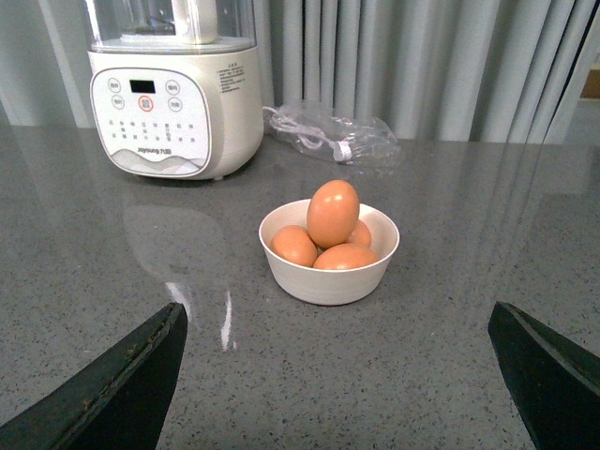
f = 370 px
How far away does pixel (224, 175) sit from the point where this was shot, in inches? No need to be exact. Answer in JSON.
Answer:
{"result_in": 21}
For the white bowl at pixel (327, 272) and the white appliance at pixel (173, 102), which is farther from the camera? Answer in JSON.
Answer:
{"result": "white appliance"}
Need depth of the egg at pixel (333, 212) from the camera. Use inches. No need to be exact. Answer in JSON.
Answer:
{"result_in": 12}
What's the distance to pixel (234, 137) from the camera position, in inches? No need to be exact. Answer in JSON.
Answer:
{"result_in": 19}
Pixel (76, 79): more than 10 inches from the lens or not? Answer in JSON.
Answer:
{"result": true}
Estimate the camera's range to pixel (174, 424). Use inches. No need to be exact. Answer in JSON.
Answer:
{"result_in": 9}
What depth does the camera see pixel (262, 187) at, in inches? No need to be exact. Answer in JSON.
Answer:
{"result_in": 20}
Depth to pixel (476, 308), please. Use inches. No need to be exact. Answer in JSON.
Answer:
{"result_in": 12}
